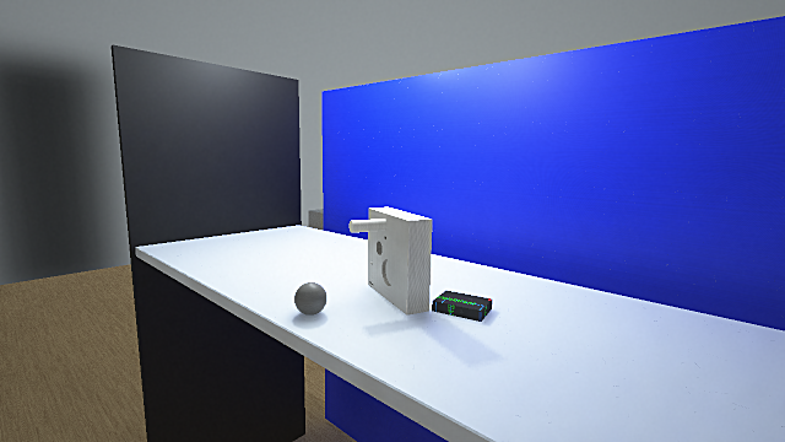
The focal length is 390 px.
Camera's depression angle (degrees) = 9
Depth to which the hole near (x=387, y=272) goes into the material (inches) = 0.3
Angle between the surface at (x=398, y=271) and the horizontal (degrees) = 88
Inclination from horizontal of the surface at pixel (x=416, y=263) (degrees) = 90
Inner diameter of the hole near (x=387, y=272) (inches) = 2.1
